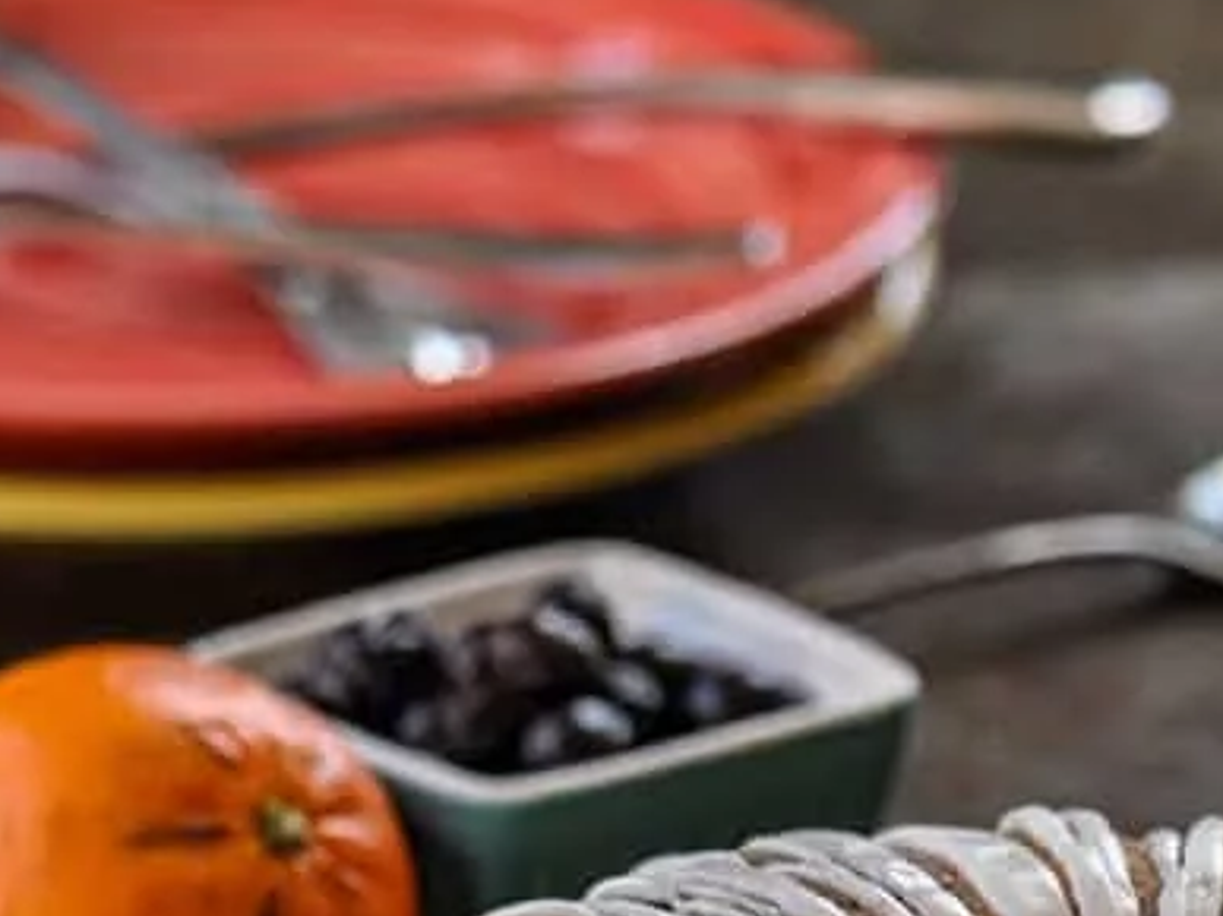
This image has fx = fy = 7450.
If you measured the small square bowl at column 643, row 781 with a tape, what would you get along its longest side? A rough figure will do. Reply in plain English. It comes to about 10 centimetres.
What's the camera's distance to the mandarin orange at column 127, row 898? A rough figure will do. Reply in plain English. Estimated at 100 centimetres.
